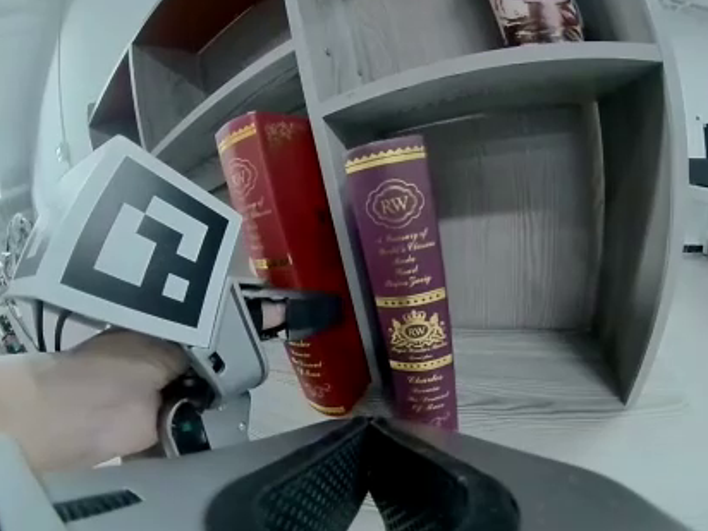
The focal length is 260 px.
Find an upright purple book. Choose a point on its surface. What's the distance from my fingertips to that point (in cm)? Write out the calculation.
Where the fingertips would meet: at (361, 411), depth: about 10.7 cm
Upright purple book: at (404, 279), depth: about 14.0 cm
Forward = object depth - fingertip depth = 14.0 - 10.7 = 3.3 cm
Right of the fingertips: about 2.2 cm
Down from the fingertips: about -5.8 cm
Total distance = sqrt(forward^2 + right^2 + down^2) = sqrt(3.3^2 + 2.2^2 + (-5.8)^2) = 7.0 cm
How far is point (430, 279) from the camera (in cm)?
14.1
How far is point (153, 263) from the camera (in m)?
0.076
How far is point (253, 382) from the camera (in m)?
0.113
